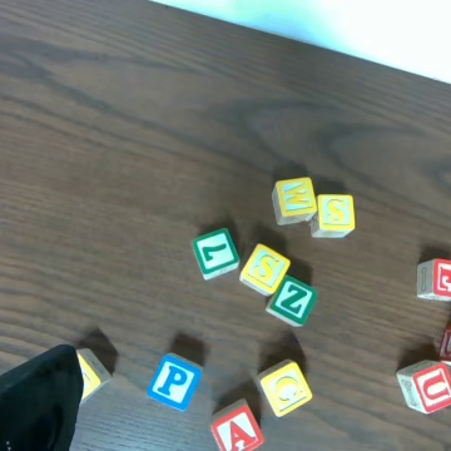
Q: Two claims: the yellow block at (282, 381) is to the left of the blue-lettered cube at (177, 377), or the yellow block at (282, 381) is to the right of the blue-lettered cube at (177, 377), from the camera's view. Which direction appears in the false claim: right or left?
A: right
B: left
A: B
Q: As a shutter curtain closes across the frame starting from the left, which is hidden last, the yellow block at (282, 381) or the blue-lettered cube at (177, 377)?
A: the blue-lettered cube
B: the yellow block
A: B
